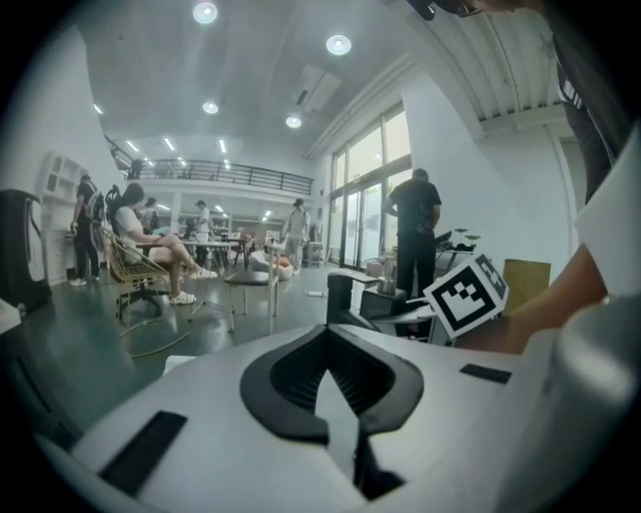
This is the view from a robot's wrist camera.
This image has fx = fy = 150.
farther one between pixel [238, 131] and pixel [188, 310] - Pixel [238, 131]
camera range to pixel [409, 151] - 2.68 meters
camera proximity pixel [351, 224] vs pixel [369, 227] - Pixel [369, 227]
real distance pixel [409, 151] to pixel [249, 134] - 5.59 meters
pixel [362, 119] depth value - 3.56 meters
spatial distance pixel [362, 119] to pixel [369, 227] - 3.34 meters
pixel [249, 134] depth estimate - 4.60 meters
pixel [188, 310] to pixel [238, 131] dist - 6.38 meters
